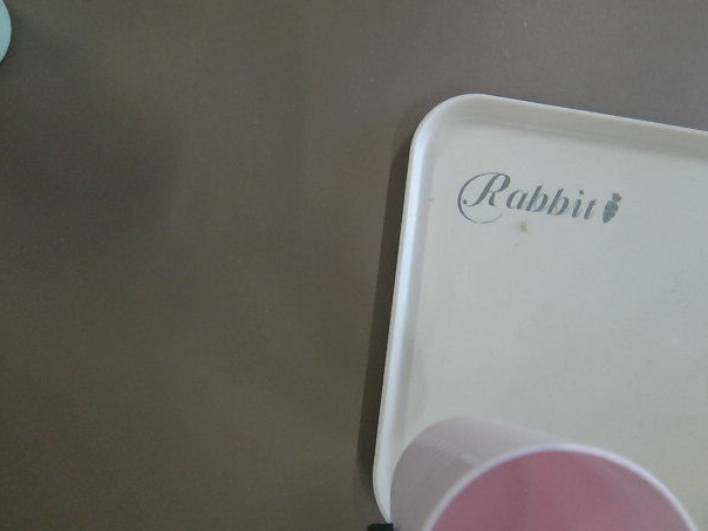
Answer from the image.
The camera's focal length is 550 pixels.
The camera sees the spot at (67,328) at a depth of 256 millimeters.
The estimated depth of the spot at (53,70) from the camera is 265 millimeters.
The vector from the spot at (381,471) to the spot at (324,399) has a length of 44 millimeters.
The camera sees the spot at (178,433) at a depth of 257 millimeters.
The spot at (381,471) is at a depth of 259 millimeters.
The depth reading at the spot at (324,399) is 264 millimeters.
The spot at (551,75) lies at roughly 290 millimeters from the camera.
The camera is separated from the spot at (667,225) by 288 millimeters.
